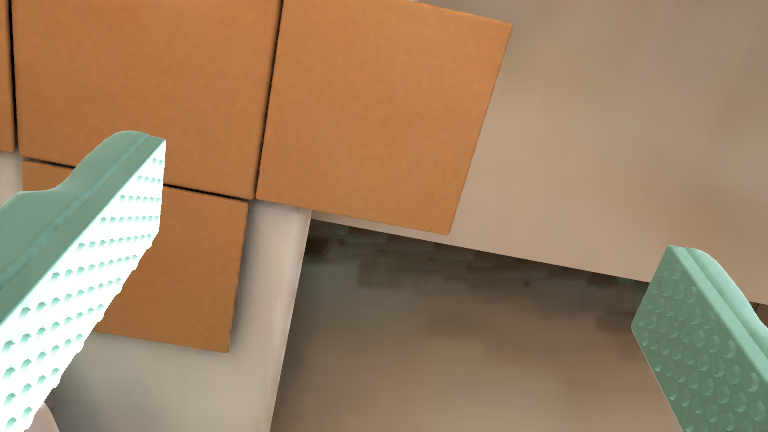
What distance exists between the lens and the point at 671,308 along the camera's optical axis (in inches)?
5.40

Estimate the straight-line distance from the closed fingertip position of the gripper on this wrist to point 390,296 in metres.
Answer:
0.89

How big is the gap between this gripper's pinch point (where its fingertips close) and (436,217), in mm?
341

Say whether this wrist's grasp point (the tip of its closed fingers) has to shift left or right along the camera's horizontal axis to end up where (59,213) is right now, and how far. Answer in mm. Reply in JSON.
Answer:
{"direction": "left", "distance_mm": 54}

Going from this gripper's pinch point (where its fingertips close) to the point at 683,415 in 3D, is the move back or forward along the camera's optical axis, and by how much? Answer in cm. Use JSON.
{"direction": "back", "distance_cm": 2.0}

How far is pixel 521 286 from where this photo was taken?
1128mm

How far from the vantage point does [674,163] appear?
81.6 cm

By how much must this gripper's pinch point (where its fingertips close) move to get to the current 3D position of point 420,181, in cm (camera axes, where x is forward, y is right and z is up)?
(32.6, 1.9, 2.8)

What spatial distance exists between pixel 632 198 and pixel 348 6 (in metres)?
0.54

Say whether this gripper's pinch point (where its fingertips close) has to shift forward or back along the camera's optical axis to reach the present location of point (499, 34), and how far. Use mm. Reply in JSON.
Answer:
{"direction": "forward", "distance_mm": 276}

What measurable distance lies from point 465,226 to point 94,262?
2.508 feet

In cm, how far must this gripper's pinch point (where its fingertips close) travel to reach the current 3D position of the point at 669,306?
5.3

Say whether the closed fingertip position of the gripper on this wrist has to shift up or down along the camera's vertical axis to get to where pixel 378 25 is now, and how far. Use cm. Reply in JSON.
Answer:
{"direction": "up", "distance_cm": 12.0}

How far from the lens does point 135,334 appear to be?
0.54 meters

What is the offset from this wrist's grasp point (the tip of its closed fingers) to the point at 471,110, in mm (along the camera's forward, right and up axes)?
(300, 51, 73)

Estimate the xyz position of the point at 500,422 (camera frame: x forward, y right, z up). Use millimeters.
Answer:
(848, 143, -253)

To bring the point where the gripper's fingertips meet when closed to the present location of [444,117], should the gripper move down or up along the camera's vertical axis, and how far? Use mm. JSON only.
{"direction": "up", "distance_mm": 69}

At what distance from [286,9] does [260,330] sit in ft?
0.87

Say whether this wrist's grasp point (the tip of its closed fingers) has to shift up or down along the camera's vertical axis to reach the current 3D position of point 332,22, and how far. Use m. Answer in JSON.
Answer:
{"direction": "up", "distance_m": 0.122}

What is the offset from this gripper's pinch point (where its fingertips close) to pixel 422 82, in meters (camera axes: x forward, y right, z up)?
(0.291, 0.018, 0.089)
